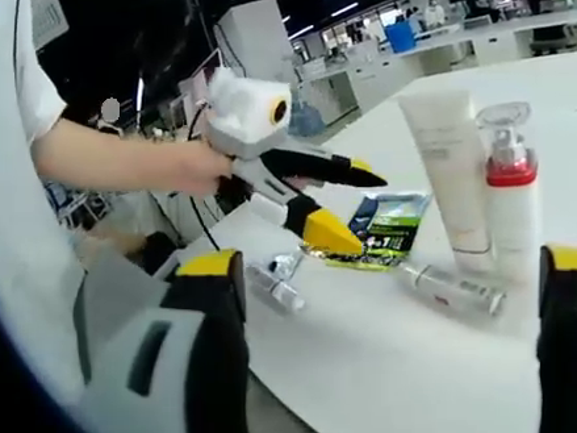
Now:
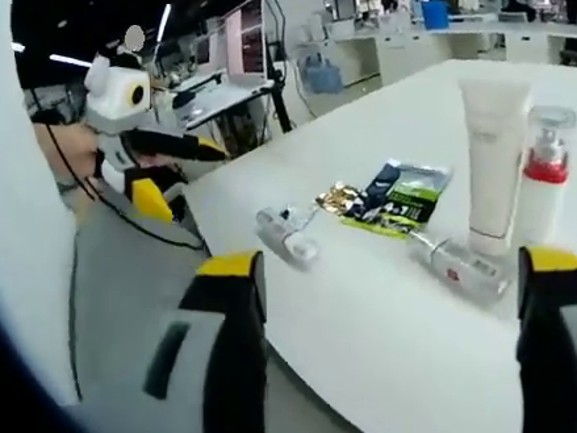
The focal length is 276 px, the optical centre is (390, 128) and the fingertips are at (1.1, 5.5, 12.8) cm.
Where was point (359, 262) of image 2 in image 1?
[347, 302]
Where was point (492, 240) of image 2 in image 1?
[476, 256]
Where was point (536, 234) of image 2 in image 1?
[517, 242]
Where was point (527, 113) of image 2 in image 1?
[475, 119]
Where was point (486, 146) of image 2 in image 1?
[443, 162]
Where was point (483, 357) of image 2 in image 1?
[484, 378]
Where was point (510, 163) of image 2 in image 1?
[471, 174]
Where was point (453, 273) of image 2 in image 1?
[441, 298]
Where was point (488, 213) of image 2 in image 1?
[462, 231]
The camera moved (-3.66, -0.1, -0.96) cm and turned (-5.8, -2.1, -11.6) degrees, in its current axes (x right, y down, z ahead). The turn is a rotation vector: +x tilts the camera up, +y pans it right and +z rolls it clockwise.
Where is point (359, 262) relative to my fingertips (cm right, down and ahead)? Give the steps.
Match in image 1: (347, 302)
Lens distortion: too large to triangulate
Depth by eye ≈ 28.4 cm
Right of the camera ≈ -3.5 cm
Down from the camera ≈ 15.0 cm
Offset = (right, down, depth) - fingertips = (-3.5, 15.0, 28.4) - (1.1, 5.5, 12.8) = (-4.6, 9.5, 15.6) cm
Would closing now pinch that exact spot? no
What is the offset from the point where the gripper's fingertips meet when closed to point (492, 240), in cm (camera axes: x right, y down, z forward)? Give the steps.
Match in image 1: (476, 256)
Lens distortion: too large to triangulate
Depth by eye ≈ 25.1 cm
Right of the camera ≈ 10.3 cm
Down from the camera ≈ 11.3 cm
Offset = (right, down, depth) - fingertips = (10.3, 11.3, 25.1) - (1.1, 5.5, 12.8) = (9.2, 5.8, 12.3) cm
Would closing now pinch that exact spot? no
